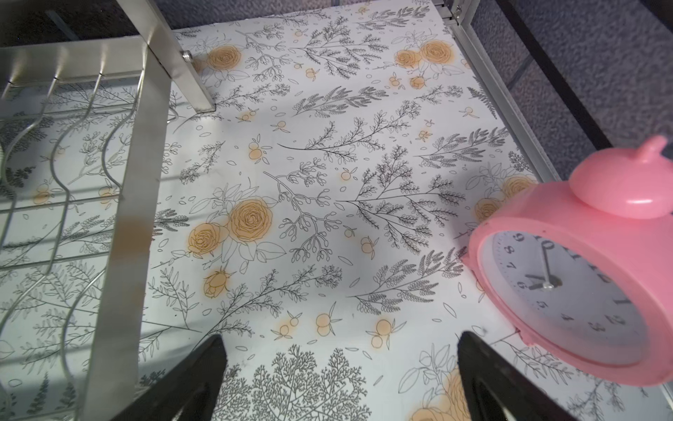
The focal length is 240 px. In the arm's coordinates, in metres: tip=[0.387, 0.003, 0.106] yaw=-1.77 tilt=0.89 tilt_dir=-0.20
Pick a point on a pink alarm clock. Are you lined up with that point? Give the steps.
Pink alarm clock: pixel (604, 227)
Spot straight below the gripper: (340, 337)
Error right in the image ≈ 0.122 m
Error up in the image ≈ 0.048 m
Image right, in the arm's axes = (cos(yaw), sin(yaw)) = (cos(-1.77), sin(-1.77)) = (-0.198, -0.980)
Image up, in the arm's axes = (-sin(yaw), cos(yaw)) = (0.980, -0.198)
Move = error right × image right + error up × image up = 0.122 × (-0.198, -0.980) + 0.048 × (0.980, -0.198) = (0.023, -0.129) m
Target = tip + move = (0.387, 0.003) + (0.023, -0.129) = (0.410, -0.126) m
Length of the move = √(0.023² + (-0.129)²) = 0.131 m
Lined up (within 0.02 m)? 0.131 ≥ 0.02, so no
